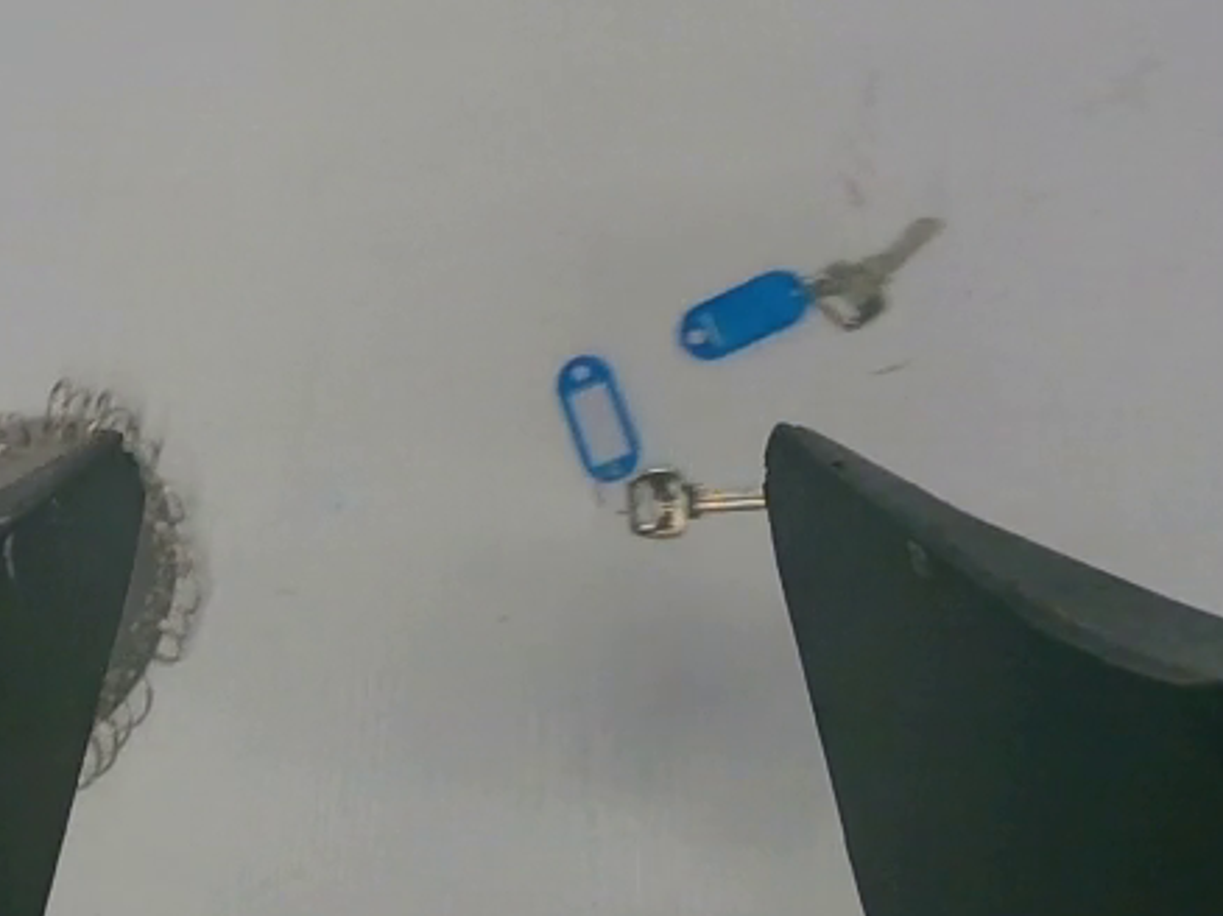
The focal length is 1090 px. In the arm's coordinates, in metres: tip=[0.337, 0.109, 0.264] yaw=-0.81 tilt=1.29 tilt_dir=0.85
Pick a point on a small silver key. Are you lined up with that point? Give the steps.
Small silver key: at (660, 498)
Going straight down, the gripper lands at: (671, 645)
Error right in the picture ≈ 0.000 m
Error up in the picture ≈ 0.050 m
Picture right, in the arm's axes = (cos(yaw), sin(yaw)) = (cos(-0.81), sin(-0.81)) = (0.689, -0.724)
Picture up, in the arm's axes = (-sin(yaw), cos(yaw)) = (0.724, 0.689)
Move = error right × picture right + error up × picture up = 0.000 × (0.689, -0.724) + 0.050 × (0.724, 0.689) = (0.036, 0.034) m
Target = tip + move = (0.337, 0.109) + (0.036, 0.034) = (0.373, 0.143) m
Distance to move = √(0.036² + 0.034²) = 0.050 m
Lined up (within 0.02 m)? 0.050 ≥ 0.02, so no
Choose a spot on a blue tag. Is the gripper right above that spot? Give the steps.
Blue tag: at (598, 414)
Going straight down, the gripper lands at: (671, 645)
Error right in the picture ≈ -0.020 m
Error up in the picture ≈ 0.082 m
Picture right, in the arm's axes = (cos(yaw), sin(yaw)) = (cos(-0.81), sin(-0.81)) = (0.689, -0.724)
Picture up, in the arm's axes = (-sin(yaw), cos(yaw)) = (0.724, 0.689)
Move = error right × picture right + error up × picture up = -0.020 × (0.689, -0.724) + 0.082 × (0.724, 0.689) = (0.046, 0.071) m
Target = tip + move = (0.337, 0.109) + (0.046, 0.071) = (0.383, 0.180) m
Distance to move = √(0.046² + 0.071²) = 0.085 m
Lined up (within 0.02 m)? 0.085 ≥ 0.02, so no
